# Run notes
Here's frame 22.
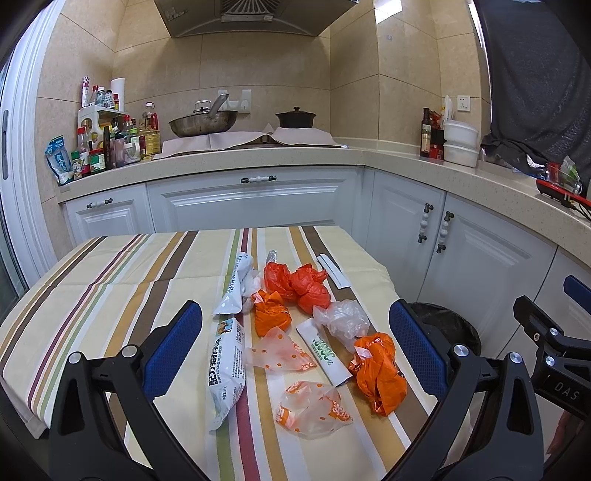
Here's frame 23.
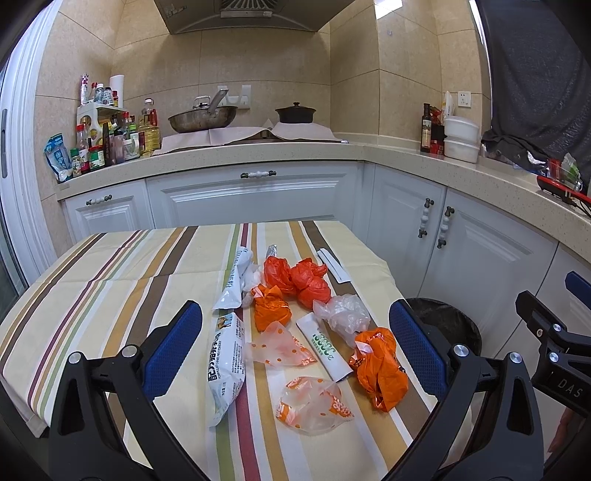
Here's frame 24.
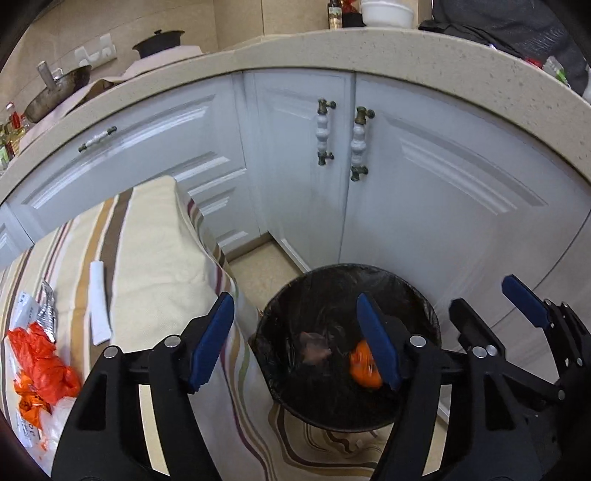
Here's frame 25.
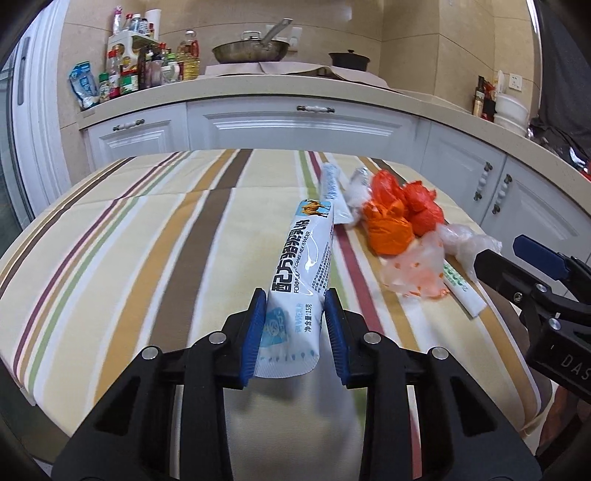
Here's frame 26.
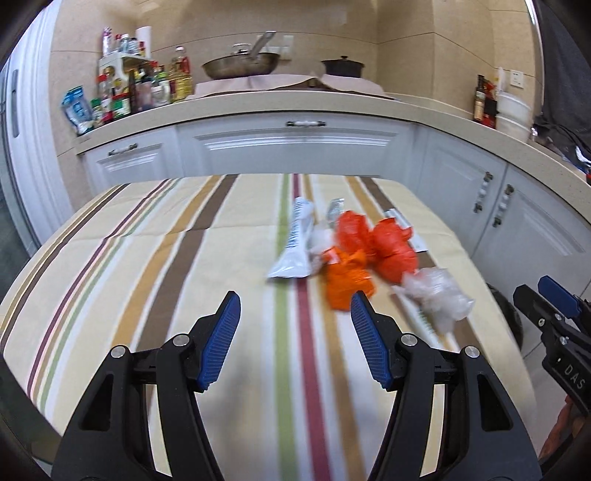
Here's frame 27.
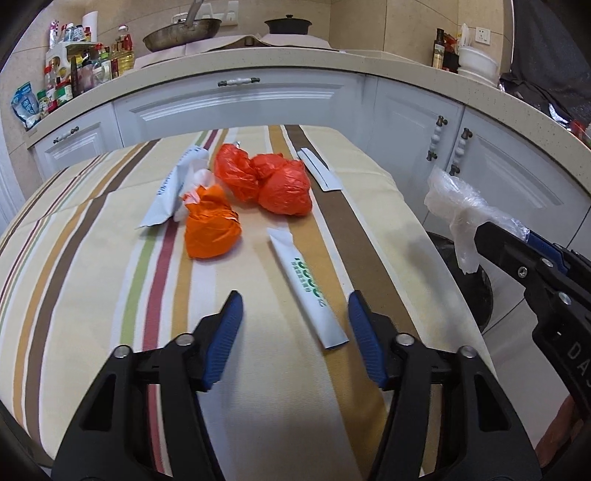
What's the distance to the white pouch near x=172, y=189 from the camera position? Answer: ~17.7 centimetres
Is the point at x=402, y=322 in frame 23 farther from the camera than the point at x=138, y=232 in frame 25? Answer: no
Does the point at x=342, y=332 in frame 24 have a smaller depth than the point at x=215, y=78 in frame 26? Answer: yes
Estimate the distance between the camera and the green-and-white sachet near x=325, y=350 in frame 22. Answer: ~21.6 centimetres
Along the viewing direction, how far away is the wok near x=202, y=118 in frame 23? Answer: ~74.4 centimetres
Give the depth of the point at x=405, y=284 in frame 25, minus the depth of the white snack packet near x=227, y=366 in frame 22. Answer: -3.6 centimetres
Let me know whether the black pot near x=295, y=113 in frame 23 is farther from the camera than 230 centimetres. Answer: no
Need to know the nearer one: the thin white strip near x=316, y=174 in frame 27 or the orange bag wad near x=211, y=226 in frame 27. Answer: the orange bag wad
